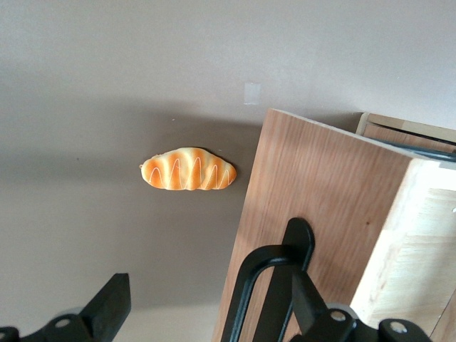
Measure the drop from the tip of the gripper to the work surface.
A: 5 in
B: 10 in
B
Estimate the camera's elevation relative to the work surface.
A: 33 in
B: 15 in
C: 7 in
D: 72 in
B
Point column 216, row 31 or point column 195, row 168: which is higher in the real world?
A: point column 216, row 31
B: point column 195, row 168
B
